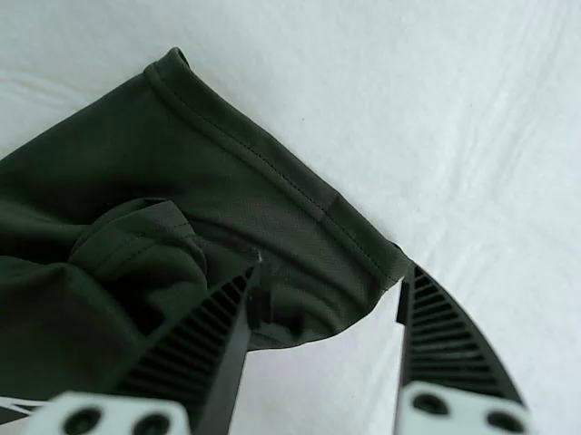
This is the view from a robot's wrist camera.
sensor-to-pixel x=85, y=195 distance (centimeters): 18.7
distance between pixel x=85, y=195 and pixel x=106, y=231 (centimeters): 2.7
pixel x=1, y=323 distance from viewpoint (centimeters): 17.5
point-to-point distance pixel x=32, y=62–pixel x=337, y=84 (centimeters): 14.1
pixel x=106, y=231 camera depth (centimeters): 17.3
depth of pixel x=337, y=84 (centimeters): 18.5
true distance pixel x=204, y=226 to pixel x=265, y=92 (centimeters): 6.8
